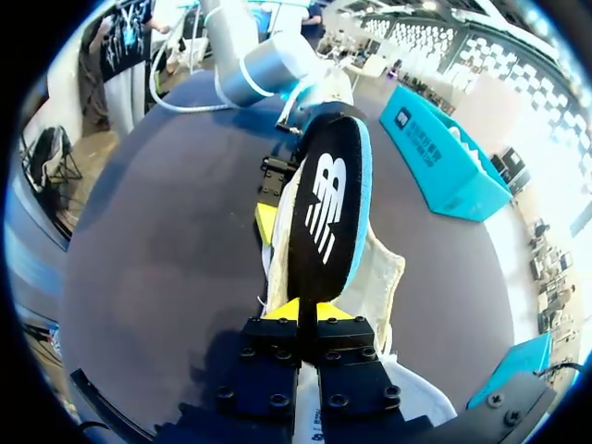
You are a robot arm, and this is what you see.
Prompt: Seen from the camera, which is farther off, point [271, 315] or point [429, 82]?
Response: point [429, 82]

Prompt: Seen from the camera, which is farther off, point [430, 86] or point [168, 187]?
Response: point [430, 86]

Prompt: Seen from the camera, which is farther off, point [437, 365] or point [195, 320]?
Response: point [437, 365]

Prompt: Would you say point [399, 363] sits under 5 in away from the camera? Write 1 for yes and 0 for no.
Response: 0

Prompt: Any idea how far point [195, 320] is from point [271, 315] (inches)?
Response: 4.6 in

